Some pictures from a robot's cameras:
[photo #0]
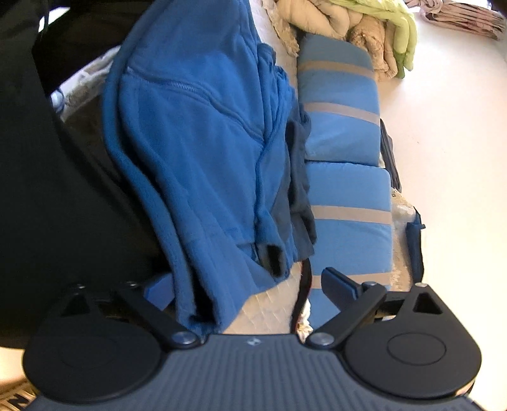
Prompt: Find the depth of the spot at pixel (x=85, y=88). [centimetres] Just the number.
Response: 35.3

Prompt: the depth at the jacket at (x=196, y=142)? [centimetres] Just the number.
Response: 26.5

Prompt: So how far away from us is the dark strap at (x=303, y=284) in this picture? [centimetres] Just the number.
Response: 68.8

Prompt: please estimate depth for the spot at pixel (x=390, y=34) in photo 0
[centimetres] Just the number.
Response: 72.3

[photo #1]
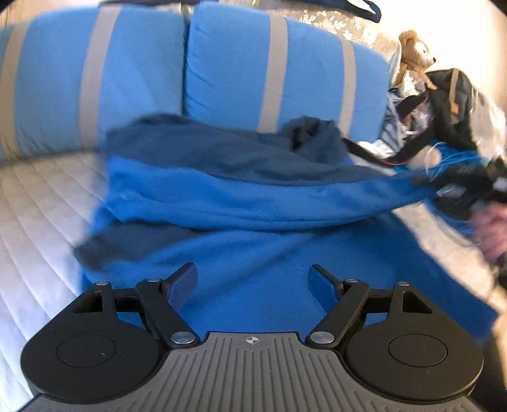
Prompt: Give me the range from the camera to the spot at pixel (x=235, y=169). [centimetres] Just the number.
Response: 32.3

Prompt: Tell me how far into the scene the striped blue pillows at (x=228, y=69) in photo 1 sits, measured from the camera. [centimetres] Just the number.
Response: 41.0

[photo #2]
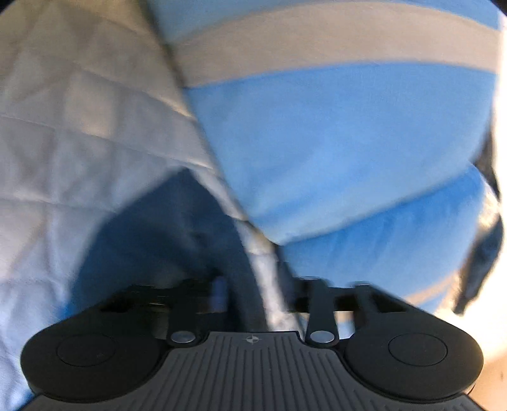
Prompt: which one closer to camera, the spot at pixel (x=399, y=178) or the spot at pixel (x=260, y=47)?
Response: spot at pixel (x=260, y=47)

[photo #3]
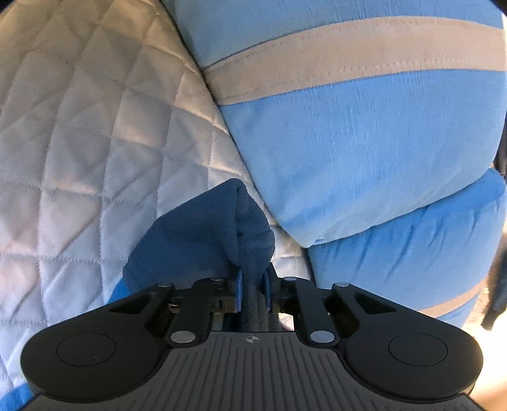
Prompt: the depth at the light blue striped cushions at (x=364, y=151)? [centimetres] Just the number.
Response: 15.7

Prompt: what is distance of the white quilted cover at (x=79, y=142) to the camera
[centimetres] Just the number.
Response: 11.0

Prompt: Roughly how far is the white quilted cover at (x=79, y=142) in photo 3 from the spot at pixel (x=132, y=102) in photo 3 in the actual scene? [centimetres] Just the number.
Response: 4.8

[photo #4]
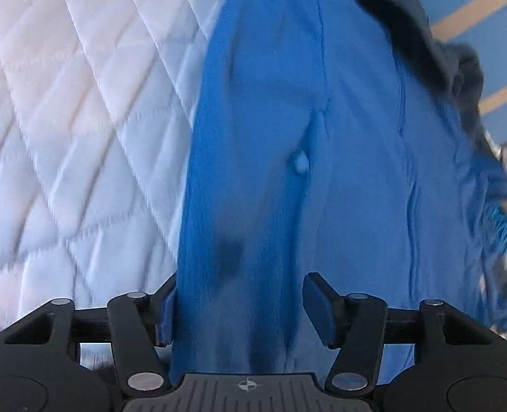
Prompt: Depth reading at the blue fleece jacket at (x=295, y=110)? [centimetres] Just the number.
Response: 21.6

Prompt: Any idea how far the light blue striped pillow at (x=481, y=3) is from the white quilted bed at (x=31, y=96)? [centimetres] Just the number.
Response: 64.7

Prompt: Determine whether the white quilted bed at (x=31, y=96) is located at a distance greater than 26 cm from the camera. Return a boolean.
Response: False

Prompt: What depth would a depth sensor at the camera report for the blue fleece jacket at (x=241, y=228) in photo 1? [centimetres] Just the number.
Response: 25.8

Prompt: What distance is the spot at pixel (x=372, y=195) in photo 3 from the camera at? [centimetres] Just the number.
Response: 18.4

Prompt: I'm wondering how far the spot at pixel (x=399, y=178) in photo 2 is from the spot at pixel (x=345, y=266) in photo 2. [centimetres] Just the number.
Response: 11.9

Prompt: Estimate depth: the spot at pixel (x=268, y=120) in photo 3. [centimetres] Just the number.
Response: 16.5

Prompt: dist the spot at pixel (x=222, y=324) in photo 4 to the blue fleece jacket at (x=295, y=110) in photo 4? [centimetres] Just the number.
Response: 14.0

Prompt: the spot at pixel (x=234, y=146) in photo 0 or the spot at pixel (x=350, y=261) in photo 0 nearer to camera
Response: spot at pixel (x=234, y=146) in photo 0

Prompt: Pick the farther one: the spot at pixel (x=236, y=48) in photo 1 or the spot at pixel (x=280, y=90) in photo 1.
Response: spot at pixel (x=280, y=90) in photo 1

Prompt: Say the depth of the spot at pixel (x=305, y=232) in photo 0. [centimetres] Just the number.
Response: 60.5

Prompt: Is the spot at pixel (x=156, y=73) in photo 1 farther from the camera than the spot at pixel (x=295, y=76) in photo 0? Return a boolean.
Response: False

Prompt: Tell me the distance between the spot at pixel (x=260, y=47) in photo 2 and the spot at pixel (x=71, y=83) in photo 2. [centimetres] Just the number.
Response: 10.4

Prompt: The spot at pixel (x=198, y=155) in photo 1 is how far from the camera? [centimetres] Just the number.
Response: 32.3

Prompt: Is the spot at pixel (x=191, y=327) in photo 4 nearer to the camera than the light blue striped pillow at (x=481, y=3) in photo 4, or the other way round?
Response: spot at pixel (x=191, y=327) in photo 4

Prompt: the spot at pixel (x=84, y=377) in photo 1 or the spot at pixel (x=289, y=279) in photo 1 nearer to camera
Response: spot at pixel (x=84, y=377) in photo 1

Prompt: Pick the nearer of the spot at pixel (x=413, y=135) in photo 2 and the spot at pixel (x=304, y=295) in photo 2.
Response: spot at pixel (x=304, y=295) in photo 2

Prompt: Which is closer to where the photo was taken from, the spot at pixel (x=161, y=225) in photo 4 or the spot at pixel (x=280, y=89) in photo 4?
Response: spot at pixel (x=161, y=225) in photo 4

